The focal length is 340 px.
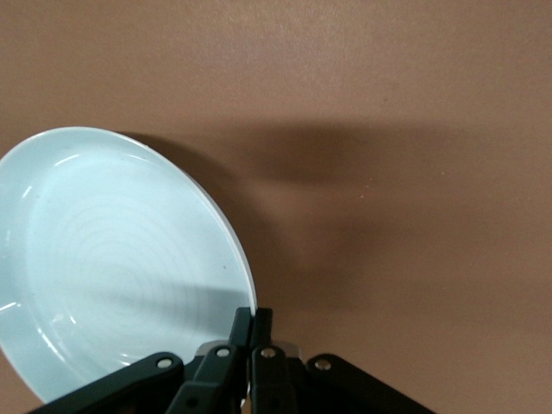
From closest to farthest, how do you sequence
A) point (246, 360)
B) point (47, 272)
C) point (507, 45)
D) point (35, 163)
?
point (246, 360) → point (507, 45) → point (35, 163) → point (47, 272)

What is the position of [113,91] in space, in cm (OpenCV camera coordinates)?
(-8.8, -6.2, 17.7)

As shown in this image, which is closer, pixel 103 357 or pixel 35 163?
pixel 35 163

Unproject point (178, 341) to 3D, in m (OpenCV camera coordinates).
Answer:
(-0.058, 0.078, 0.194)

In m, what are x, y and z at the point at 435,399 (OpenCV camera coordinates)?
(0.107, 0.130, 0.225)

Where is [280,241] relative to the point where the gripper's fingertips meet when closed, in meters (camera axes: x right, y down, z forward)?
(0.012, -0.041, 0.032)

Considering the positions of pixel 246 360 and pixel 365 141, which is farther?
pixel 365 141

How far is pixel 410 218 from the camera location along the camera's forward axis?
0.186 meters

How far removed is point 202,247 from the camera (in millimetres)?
175

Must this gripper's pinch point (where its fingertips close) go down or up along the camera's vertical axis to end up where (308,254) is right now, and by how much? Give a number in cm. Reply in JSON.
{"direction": "up", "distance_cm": 3.3}

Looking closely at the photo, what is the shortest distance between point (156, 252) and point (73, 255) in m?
0.058

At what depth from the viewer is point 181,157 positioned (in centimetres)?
18.5

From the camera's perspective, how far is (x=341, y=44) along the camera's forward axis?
161mm

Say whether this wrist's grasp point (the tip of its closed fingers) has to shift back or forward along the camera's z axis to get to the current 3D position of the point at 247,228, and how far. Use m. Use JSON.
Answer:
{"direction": "forward", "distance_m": 0.031}

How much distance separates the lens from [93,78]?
0.175 metres

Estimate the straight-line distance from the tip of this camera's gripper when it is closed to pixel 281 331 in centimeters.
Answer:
5.7

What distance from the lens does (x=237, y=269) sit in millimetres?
170

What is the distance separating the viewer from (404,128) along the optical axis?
171 mm

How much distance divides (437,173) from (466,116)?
3.1cm

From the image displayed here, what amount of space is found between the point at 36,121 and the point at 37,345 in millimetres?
139

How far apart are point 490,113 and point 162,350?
0.222m

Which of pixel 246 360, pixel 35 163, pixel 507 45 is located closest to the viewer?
pixel 246 360

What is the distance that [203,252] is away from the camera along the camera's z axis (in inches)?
6.91

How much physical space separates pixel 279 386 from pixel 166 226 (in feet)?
0.365

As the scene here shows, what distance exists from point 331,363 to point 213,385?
3.9 cm

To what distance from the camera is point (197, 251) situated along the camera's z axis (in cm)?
17.7
